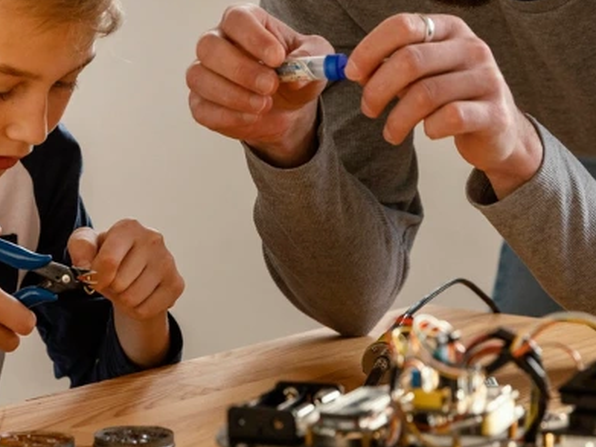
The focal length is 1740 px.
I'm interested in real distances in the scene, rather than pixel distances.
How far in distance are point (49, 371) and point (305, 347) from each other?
1580 millimetres

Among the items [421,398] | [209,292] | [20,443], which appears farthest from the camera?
[209,292]

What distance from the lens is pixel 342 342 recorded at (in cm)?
155

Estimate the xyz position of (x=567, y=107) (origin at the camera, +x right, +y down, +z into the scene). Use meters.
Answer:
(0.26, -0.11, 1.72)

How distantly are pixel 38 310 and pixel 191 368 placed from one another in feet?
0.62

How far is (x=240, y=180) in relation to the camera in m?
2.89

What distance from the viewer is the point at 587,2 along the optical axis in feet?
5.20

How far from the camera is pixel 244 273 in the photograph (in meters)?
2.91

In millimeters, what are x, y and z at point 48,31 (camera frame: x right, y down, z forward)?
(-204, -157, 1408)

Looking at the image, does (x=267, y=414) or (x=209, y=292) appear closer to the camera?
(x=267, y=414)

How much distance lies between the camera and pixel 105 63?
301cm

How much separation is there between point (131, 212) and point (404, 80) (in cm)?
184

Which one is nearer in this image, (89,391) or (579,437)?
(579,437)

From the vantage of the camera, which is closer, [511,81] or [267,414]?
[267,414]

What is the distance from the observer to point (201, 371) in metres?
1.43

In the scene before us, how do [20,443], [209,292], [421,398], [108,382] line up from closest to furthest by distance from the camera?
1. [421,398]
2. [20,443]
3. [108,382]
4. [209,292]

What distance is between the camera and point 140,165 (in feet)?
9.88

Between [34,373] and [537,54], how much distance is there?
63.6 inches

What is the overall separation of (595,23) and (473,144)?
0.37m

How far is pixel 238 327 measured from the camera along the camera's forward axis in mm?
2934

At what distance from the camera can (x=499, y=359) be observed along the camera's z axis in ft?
2.97

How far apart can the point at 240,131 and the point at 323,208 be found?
0.42 feet

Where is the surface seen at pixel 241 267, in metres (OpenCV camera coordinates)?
(-0.09, 0.07, 2.91)
